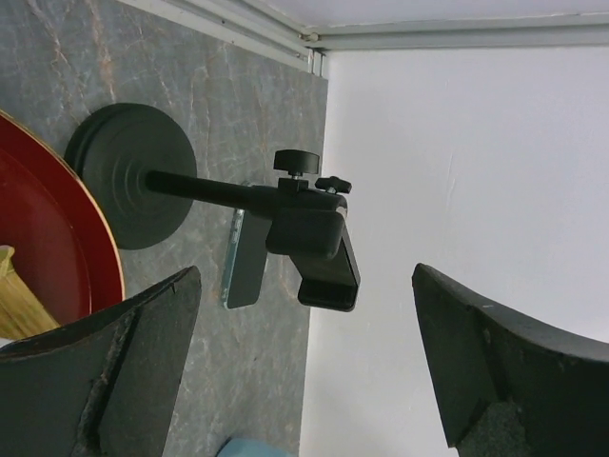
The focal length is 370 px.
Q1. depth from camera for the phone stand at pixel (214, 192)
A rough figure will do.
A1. 26 centimetres

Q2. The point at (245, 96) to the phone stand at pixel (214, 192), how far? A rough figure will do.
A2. 18 centimetres

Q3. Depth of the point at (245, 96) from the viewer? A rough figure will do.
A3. 40 centimetres

